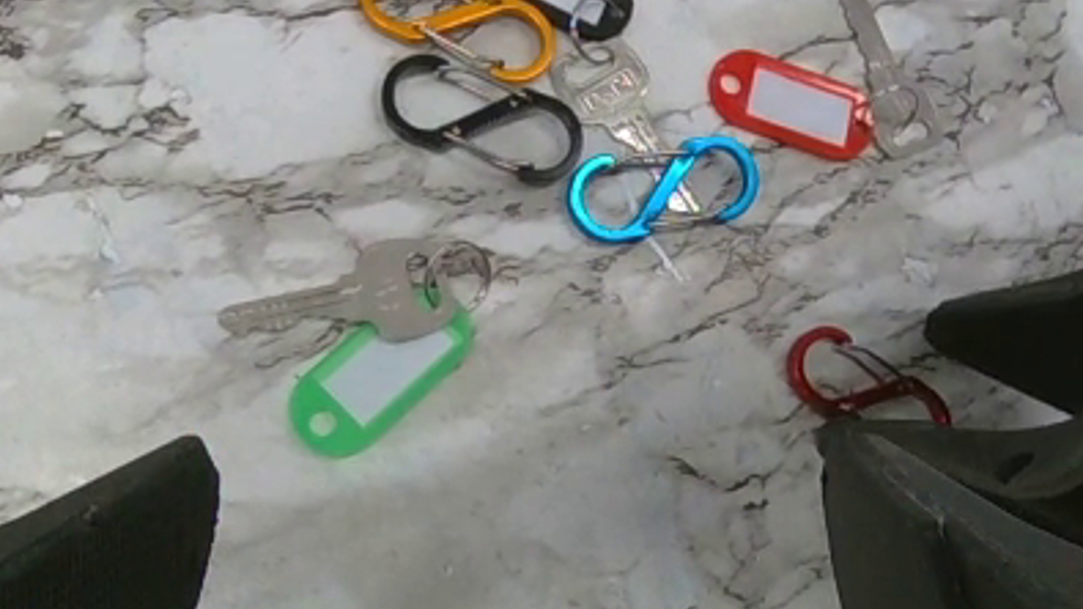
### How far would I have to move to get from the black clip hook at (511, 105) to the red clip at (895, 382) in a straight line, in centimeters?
12.7

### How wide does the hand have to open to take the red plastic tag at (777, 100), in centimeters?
2.2

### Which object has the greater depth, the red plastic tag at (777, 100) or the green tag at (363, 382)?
red plastic tag

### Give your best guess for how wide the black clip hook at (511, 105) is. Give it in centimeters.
1.9

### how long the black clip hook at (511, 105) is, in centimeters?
5.1

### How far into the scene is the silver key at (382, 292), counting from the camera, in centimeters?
25.4

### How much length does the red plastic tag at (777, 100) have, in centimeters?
4.9

